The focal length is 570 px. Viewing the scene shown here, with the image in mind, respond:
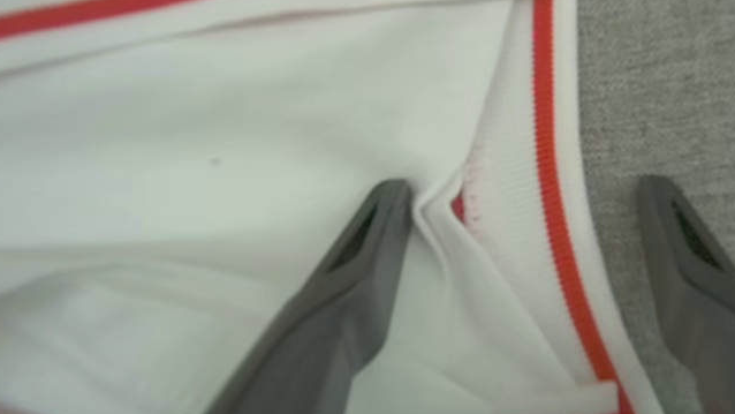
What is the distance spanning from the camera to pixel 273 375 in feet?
0.236

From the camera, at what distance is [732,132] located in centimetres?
8.2

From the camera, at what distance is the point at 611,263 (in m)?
0.089

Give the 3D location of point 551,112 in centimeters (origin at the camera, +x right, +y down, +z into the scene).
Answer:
(3.0, -1.5, 8.9)

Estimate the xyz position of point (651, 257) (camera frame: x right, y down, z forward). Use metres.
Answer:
(0.044, 0.008, 0.082)

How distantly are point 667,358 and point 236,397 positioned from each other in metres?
0.065

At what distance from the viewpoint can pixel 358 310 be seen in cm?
8.2

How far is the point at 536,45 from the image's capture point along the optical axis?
9.0cm

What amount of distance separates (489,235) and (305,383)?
0.038 m

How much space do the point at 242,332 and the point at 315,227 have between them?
0.021 metres

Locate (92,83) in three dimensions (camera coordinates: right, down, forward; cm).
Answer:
(-4.5, -2.1, 10.6)

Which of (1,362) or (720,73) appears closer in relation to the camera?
(720,73)

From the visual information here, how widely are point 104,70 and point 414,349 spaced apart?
7.0 cm

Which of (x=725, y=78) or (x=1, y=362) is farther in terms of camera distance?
(x=1, y=362)

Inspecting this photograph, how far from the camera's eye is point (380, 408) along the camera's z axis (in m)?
0.099

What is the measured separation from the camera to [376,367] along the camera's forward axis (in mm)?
100

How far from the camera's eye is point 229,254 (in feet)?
0.340

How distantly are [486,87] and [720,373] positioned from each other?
2.15 inches

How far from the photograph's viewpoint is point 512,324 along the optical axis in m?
0.093

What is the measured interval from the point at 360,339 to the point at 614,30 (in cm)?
6.4

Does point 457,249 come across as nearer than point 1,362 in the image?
Yes
